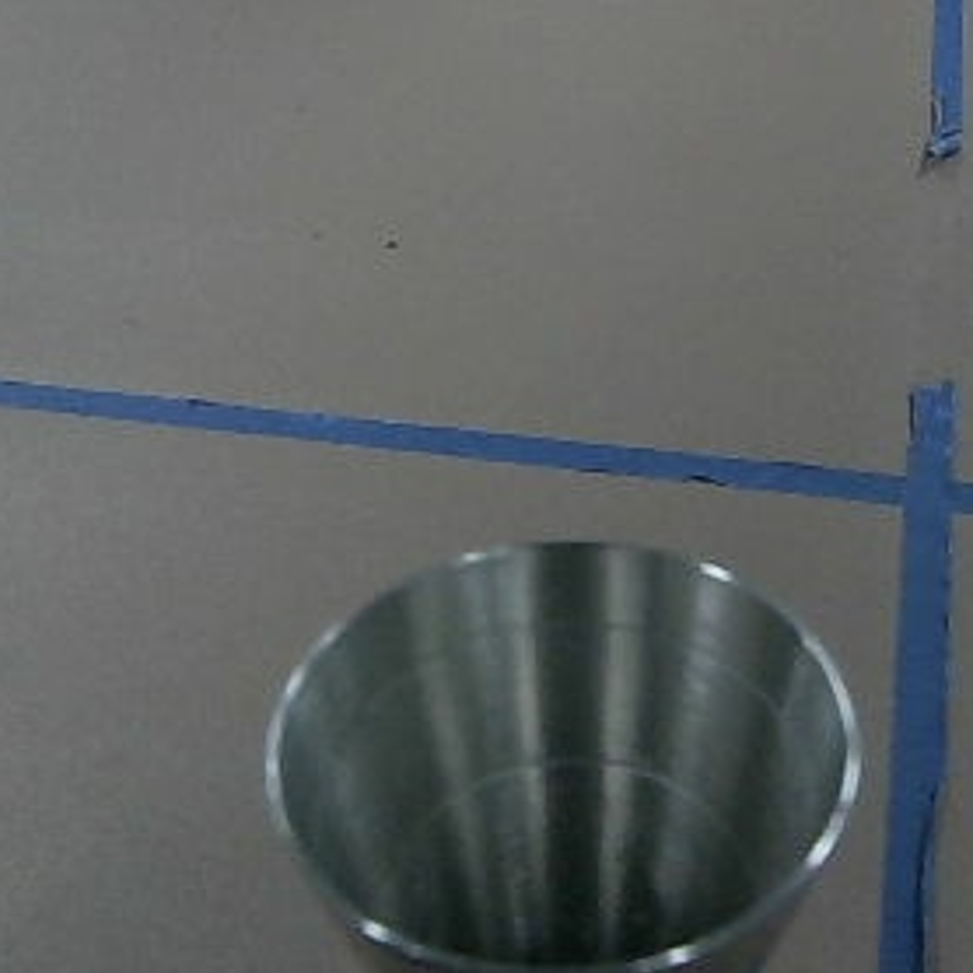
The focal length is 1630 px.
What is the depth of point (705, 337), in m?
0.40
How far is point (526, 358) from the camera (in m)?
0.39
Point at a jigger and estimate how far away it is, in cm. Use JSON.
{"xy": [565, 771], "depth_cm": 16.1}
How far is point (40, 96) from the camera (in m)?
0.52
